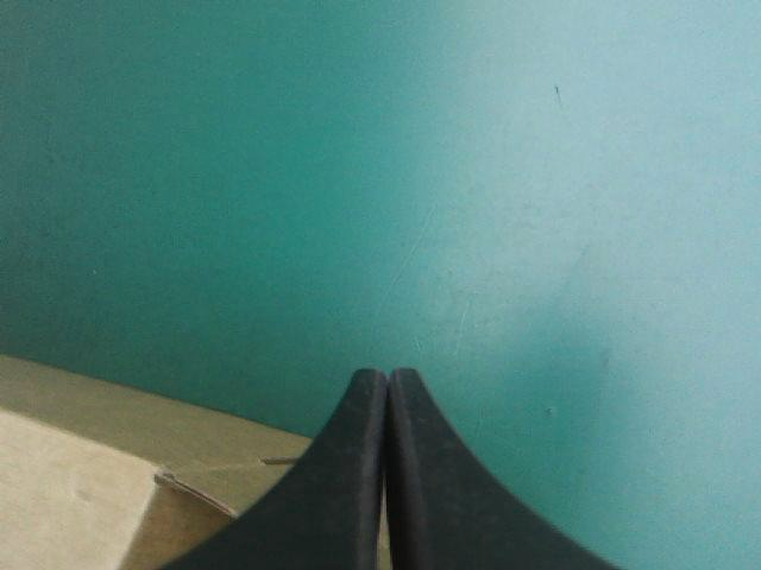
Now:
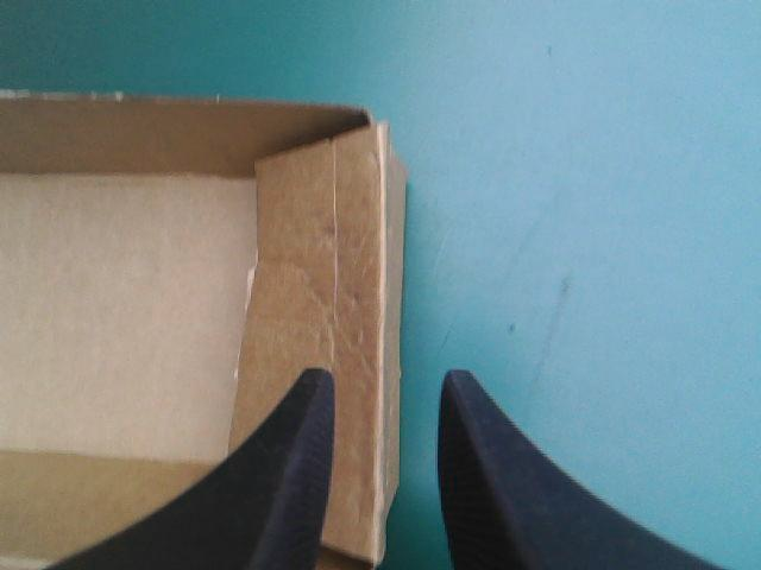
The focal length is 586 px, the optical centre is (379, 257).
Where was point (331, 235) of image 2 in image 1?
moved
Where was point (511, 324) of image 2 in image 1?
[548, 407]
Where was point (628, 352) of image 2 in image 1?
[690, 432]
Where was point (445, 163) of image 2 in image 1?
[455, 231]
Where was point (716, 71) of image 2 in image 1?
out of view
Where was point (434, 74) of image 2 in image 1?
[433, 135]
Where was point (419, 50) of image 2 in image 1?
[414, 112]
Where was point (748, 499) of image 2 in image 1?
out of view
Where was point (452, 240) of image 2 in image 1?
[471, 316]
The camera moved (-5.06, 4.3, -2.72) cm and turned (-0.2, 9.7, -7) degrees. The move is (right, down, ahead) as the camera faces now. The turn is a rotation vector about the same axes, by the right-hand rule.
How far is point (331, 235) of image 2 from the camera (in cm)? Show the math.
Match in image 1: it moved, so can't triangulate
Estimated depth ~ 24.8 cm
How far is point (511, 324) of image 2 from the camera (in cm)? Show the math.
Match in image 1: (548, 407)
Lens distortion: small
Without the rotation = (548, 407) rotated by (0.2, -9.7, 7) degrees = (426, 413)
Parallax in y = 413 - 324 = 89 px
Pixels from centre = 413 - 257 = 156 px
Depth = (focal length * move down - pixels from centre * move ahead) / parallax = (586 * 4.3 - 156 * (-2.72)) / 89 = (2519.8 - (-424.32)) / 89 = 2944.12 / 89 = 33.1 cm
